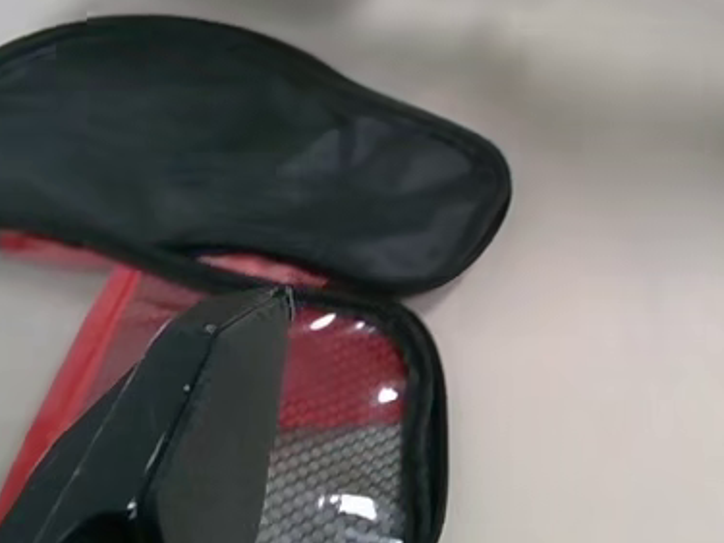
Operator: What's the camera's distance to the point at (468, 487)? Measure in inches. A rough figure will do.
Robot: It's about 9 inches away.
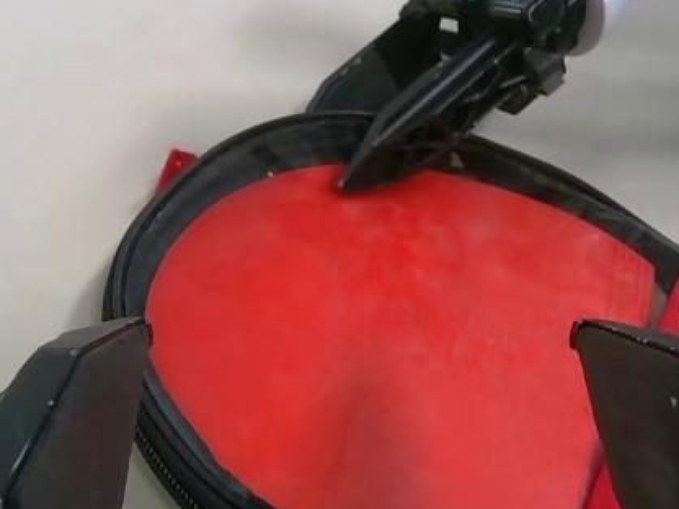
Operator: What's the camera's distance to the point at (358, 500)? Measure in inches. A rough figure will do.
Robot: It's about 6 inches away.
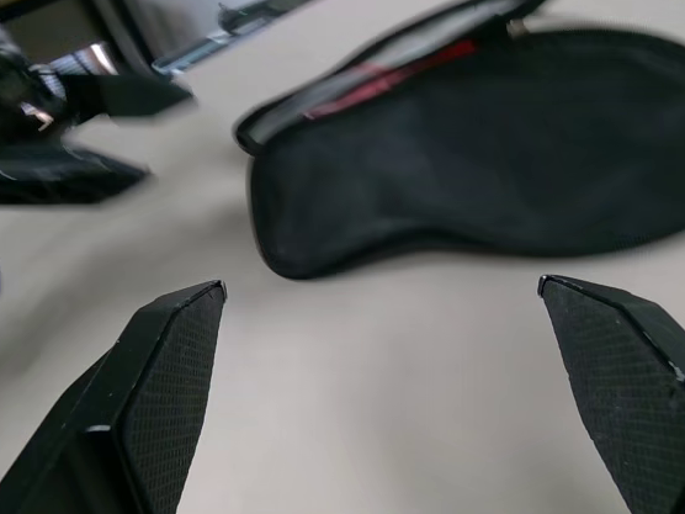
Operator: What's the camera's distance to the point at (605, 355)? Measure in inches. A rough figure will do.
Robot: It's about 3 inches away.
